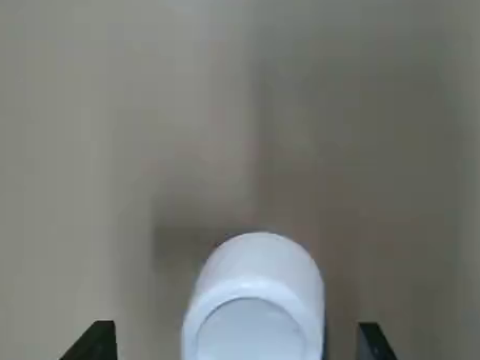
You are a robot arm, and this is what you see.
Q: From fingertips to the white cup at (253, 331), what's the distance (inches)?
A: 0.2 inches.
